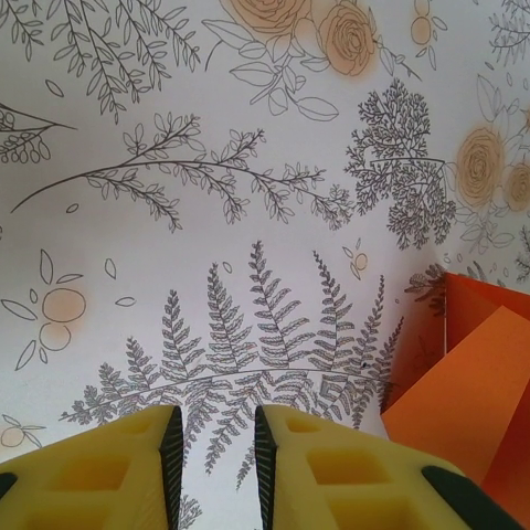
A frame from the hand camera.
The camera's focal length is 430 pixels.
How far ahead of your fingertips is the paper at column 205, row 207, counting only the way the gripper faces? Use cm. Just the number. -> 7.4
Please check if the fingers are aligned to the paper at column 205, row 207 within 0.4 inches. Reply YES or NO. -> NO
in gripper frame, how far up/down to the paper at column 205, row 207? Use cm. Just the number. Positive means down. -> -2.5
